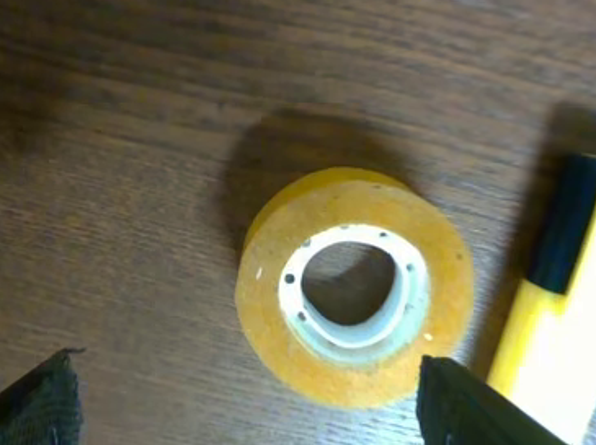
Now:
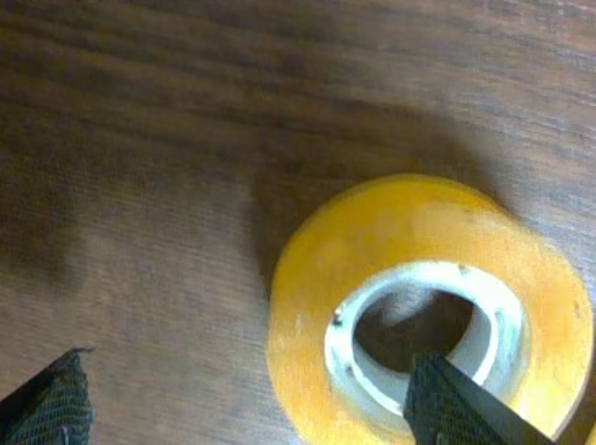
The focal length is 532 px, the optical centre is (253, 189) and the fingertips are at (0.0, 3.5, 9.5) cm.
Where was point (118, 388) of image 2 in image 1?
[118, 341]
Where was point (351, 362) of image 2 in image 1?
[302, 310]
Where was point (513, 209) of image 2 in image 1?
[422, 193]
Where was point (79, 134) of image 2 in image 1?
[93, 142]
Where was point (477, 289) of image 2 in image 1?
[391, 247]
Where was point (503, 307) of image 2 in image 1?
[412, 261]
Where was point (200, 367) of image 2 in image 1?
[185, 326]
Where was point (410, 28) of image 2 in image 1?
[339, 60]
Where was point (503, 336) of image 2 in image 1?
[412, 283]
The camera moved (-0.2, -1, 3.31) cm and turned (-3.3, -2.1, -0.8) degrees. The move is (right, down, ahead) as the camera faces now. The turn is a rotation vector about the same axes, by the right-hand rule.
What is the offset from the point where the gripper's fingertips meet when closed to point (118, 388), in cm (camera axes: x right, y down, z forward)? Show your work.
Match in image 1: (118, 341)
Lens distortion: small
With the camera's turn undone = (118, 341) rotated by (3.3, 2.1, 0.8) degrees = (139, 306)
Disparity in y = 306 − 388 = -82 px
Pixels from centre = 306 − 189 = 117 px
Depth = (focal length × move down − pixels from centre × move ahead) / disparity = (532 × (-1) − 117 × 3.31) / (-82) = (-532 − 387.27) / (-82) = -919.27 / (-82) = 11.2 cm
Right of the camera = (x − centre x) × depth / focal length = (118 − 253) × 11.2 / 532 = -2.8 cm
Down from the camera = (y − centre y) × depth / focal length = (388 − 189) × 11.2 / 532 = 4.2 cm
From the fingertips = (right, down, depth) − fingertips = (-2.8, 4.2, 11.2) − (0.0, 3.5, 9.5) = (-2.8, 0.7, 1.7) cm
Would closing now pinch that exact spot? maybe
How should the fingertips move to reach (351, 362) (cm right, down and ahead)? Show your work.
Match in image 1: (302, 310)
Lens distortion: small
With the camera's turn undone = (302, 310) rotated by (3.3, 2.1, 0.8) degrees = (320, 279)
Disparity in y = 279 − 362 = -83 px
Pixels from centre = 279 − 189 = 90 px
Depth = (focal length × move down − pixels from centre × move ahead) / disparity = (532 × (-1) − 90 × 3.31) / (-83) = (-532 − 297.9) / (-83) = -829.9 / (-83) = 10.0 cm
Right of the camera = (x − centre x) × depth / focal length = (351 − 253) × 10.0 / 532 = 1.8 cm
Down from the camera = (y − centre y) × depth / focal length = (362 − 189) × 10.0 / 532 = 3.3 cm
From the fingertips = (right, down, depth) − fingertips = (1.8, 3.3, 10.0) − (0.0, 3.5, 9.5) = (1.8, -0.2, 0.5) cm
Would closing now pinch that exact spot? maybe
